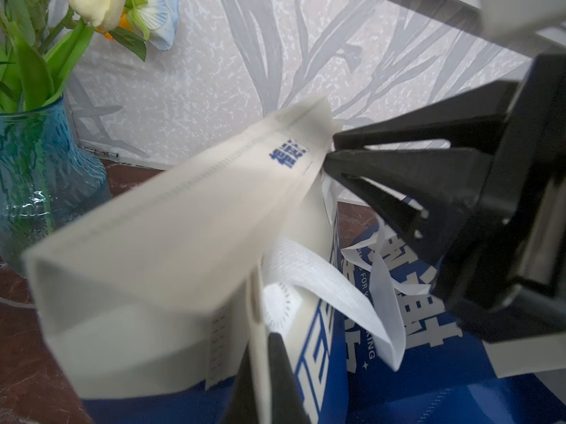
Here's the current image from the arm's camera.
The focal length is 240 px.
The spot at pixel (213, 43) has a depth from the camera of 39 cm.
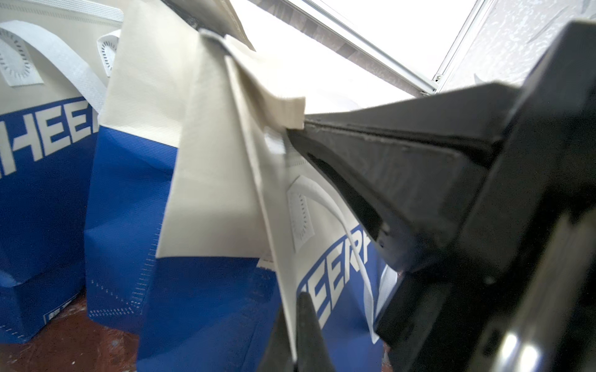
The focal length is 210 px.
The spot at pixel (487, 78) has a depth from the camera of 57 cm.
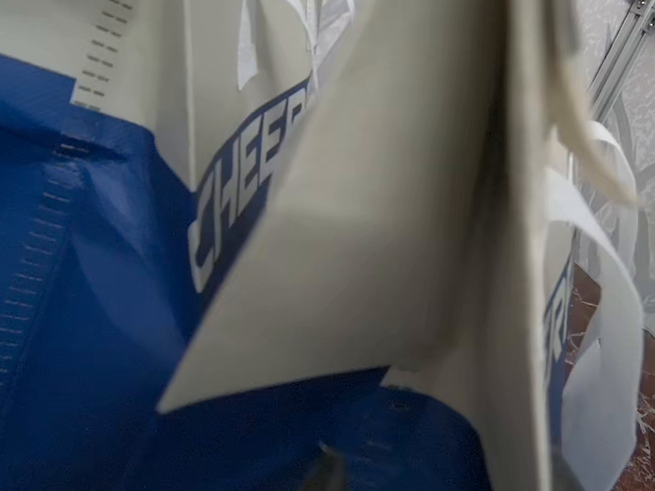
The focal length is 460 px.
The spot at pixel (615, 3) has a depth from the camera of 59 cm.
